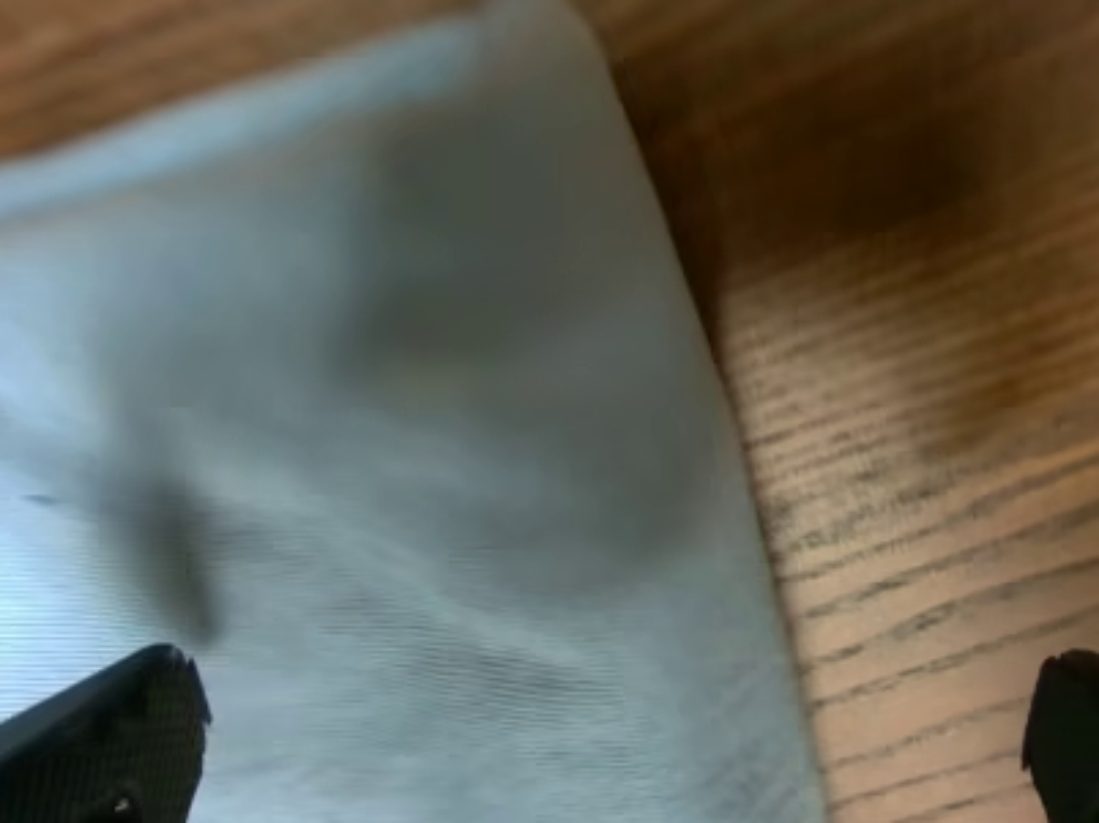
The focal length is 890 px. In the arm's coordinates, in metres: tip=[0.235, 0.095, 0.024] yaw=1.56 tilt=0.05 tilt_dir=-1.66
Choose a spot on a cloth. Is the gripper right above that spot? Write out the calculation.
Cloth: at (236, 386)
Where the gripper would land: (627, 530)
Offset right in the picture ≈ -0.052 m
Offset up in the picture ≈ 0.020 m
Picture right, in the arm's axes = (cos(yaw), sin(yaw)) = (cos(1.56), sin(1.56)) = (0.011, 1.000)
Picture up, in the arm's axes = (-sin(yaw), cos(yaw)) = (-1.000, 0.011)
Move = offset right × picture right + offset up × picture up = -0.052 × (0.011, 1.000) + 0.020 × (-1.000, 0.011) = (-0.021, -0.052) m
Goal = tip + move = (0.235, 0.095) + (-0.021, -0.052) = (0.214, 0.043) m
Distance to move = √((-0.021)² + (-0.052)²) = 0.056 m
Lined up (within 0.02 m)? 0.056 ≥ 0.02, so no
